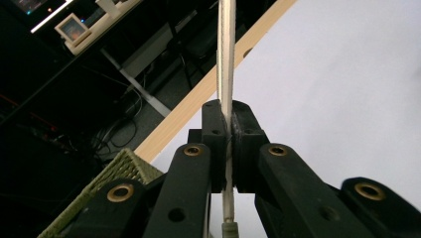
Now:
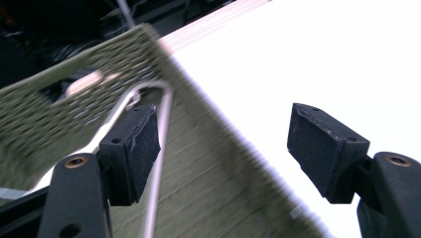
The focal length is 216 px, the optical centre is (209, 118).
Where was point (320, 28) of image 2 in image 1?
[291, 73]
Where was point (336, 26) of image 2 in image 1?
[306, 66]
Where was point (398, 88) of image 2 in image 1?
[385, 122]
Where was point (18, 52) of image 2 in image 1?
[63, 154]
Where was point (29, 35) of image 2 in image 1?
[69, 134]
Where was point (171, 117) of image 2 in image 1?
hidden
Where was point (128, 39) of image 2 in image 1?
[117, 163]
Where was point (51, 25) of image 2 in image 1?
[83, 120]
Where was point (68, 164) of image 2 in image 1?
on the gripper
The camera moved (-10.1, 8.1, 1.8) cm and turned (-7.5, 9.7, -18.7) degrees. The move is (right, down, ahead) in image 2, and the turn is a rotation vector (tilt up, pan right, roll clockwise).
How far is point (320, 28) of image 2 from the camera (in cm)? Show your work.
Match in image 1: (291, 73)
Lens distortion: small
Corrected for the turn = (291, 73) rotated by (7.5, -9.7, 18.7) degrees = (268, 69)
Parallax in x = 268 − 320 = -52 px
Pixels from centre = 268 − 209 = 59 px
Depth = (focal length × move right − pixels from centre × move ahead) ÷ parallax = (216 × (-10.1) − 59 × 1.8) ÷ (-52) = (-2181.6 − 106.2) ÷ (-52) = -2287.8 ÷ (-52) = 44.0 cm
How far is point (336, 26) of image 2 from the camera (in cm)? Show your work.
Match in image 1: (306, 66)
Lens distortion: small
Corrected for the turn = (306, 66) rotated by (7.5, -9.7, 18.7) degrees = (283, 67)
Parallax in x = 283 − 336 = -53 px
Pixels from centre = 283 − 209 = 74 px
Depth = (focal length × move right − pixels from centre × move ahead) ÷ parallax = (216 × (-10.1) − 74 × 1.8) ÷ (-53) = (-2181.6 − 133.2) ÷ (-53) = -2314.8 ÷ (-53) = 43.7 cm
